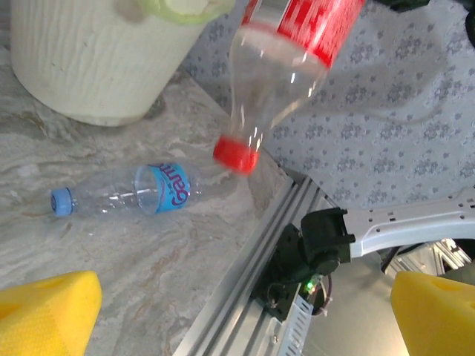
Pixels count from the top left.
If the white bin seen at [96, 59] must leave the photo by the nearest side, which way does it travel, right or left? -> left
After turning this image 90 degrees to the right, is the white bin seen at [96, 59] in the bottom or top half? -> top
